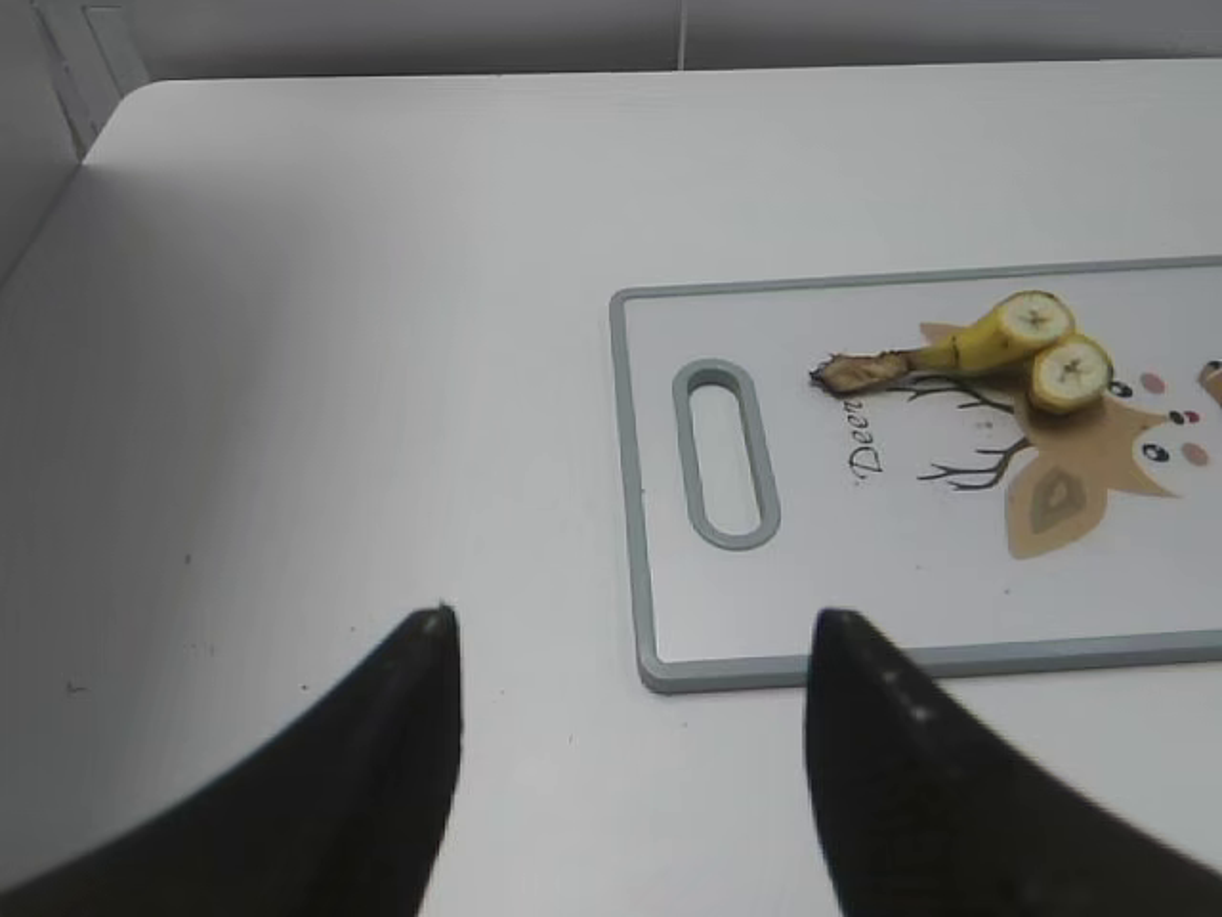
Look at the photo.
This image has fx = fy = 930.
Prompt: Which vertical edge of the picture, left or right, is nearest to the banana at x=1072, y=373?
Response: Right.

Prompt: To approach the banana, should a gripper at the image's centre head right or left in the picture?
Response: Right.

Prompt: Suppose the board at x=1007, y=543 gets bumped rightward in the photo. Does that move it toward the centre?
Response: No.

